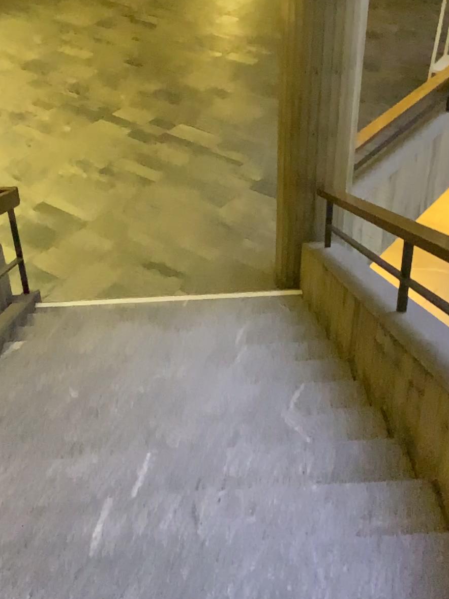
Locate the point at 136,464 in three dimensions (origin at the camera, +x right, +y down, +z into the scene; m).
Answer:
(-0.34, 0.63, 3.15)

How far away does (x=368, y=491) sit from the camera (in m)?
2.88

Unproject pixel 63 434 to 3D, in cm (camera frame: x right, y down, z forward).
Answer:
(-68, 57, 347)

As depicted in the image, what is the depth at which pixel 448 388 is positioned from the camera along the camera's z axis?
8.71ft

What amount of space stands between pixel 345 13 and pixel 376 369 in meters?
2.25

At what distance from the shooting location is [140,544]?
8.35ft

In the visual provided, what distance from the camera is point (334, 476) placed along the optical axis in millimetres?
3013

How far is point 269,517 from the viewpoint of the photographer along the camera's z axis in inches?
107

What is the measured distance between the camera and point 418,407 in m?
2.96

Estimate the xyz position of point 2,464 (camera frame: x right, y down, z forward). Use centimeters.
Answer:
(-86, 63, 319)

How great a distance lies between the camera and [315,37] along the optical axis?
475 centimetres

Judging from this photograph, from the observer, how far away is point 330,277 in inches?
178

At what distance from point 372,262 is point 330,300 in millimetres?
426

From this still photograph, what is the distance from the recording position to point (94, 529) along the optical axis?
2.65 meters
